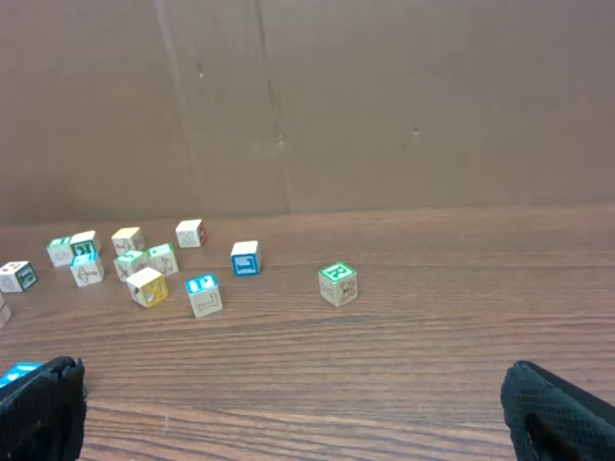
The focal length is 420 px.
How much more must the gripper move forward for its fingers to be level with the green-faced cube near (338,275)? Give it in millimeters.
Approximately 291 mm.
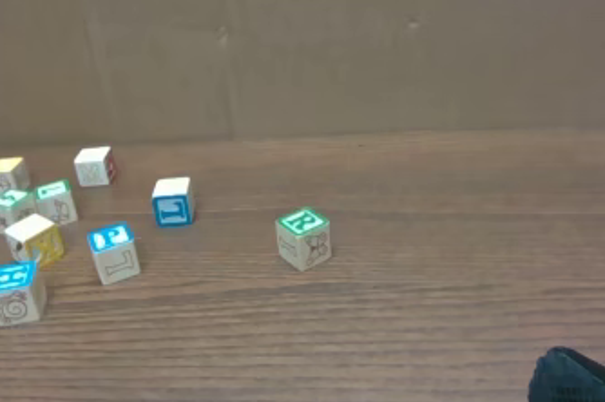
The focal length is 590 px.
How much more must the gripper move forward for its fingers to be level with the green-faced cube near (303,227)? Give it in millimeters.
Approximately 288 mm.
